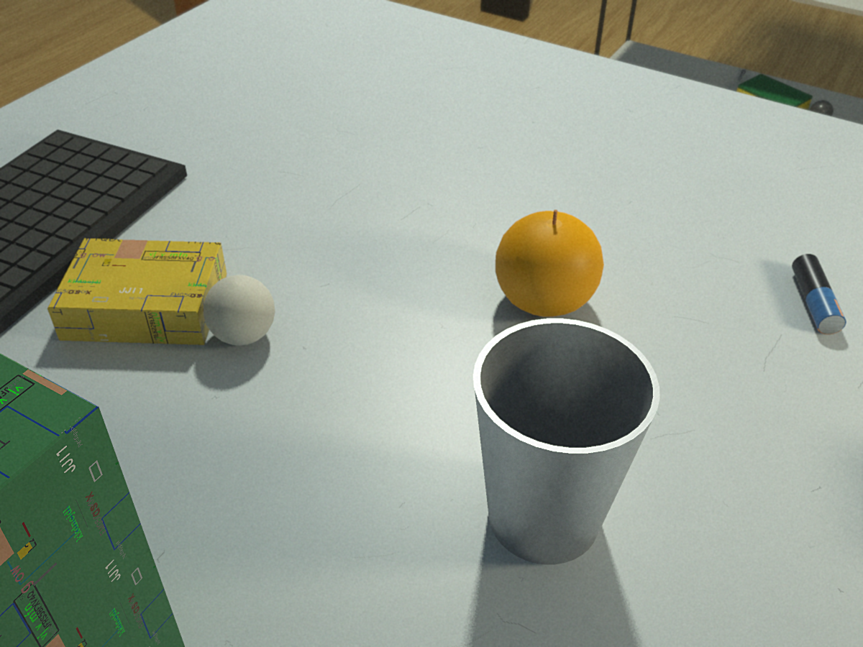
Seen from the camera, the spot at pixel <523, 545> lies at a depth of 17.9 inches.
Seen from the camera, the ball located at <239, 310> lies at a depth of 21.7 inches.
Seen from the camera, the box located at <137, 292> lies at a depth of 22.6 inches.
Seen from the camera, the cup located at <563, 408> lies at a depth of 18.7 inches.
